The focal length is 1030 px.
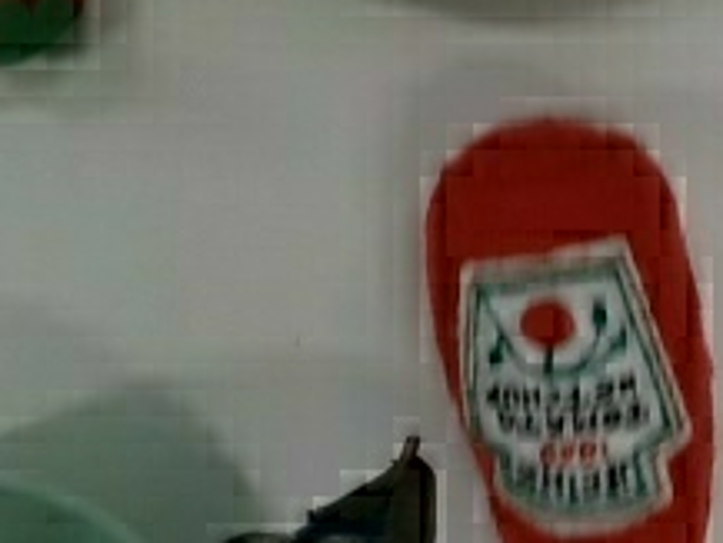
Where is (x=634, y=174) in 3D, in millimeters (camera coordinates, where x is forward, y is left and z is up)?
(276, -74, 27)

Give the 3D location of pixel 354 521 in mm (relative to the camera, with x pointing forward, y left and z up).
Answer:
(130, 1, -32)

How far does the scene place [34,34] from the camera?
0.994 ft

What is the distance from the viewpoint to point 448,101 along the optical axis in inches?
11.91

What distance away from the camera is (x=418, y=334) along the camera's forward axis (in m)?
0.296

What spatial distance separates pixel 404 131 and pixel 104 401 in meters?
0.115

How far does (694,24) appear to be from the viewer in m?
0.295

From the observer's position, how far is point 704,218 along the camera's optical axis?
29.0 centimetres

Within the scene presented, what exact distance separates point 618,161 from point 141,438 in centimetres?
15.4

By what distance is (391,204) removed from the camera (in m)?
0.301

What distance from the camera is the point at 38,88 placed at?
312 mm

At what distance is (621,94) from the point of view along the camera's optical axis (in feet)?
0.972

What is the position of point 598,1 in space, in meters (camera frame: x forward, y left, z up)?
(0.299, -0.069, 0.079)

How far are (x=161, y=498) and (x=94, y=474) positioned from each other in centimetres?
2.0

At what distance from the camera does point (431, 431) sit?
29.3 centimetres
